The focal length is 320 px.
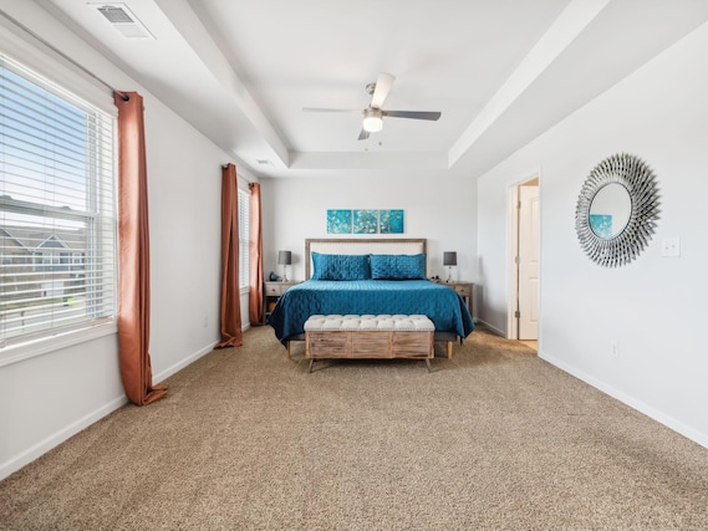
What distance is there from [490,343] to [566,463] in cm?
236

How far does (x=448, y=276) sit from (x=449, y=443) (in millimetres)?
3703

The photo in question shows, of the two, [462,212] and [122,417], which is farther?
[462,212]

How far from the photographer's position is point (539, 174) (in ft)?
11.1

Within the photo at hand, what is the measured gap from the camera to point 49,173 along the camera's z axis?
5.94 ft

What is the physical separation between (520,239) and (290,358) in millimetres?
3208

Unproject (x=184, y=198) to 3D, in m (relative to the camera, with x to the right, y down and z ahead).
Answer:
(-1.64, -0.65, 3.09)

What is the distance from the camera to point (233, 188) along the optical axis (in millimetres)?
3911

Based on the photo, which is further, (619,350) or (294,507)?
(619,350)

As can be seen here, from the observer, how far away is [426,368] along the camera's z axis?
119 inches

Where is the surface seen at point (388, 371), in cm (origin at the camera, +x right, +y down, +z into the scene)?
(33, 100, 297)

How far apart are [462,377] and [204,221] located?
3055 millimetres

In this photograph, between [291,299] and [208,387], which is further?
[291,299]

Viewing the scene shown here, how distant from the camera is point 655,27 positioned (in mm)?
1779

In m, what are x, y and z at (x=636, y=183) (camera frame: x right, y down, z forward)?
(1.99, -0.58, 2.19)

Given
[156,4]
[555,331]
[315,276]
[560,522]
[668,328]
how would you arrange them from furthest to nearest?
[315,276] > [555,331] > [668,328] > [156,4] > [560,522]

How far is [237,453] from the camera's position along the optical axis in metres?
1.73

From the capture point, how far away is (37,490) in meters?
1.46

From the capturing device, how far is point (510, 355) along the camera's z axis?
3.44m

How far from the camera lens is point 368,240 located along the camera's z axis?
531 centimetres

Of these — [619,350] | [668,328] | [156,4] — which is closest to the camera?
[156,4]

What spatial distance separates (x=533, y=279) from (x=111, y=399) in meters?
4.45

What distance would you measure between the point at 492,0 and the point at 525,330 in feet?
11.7
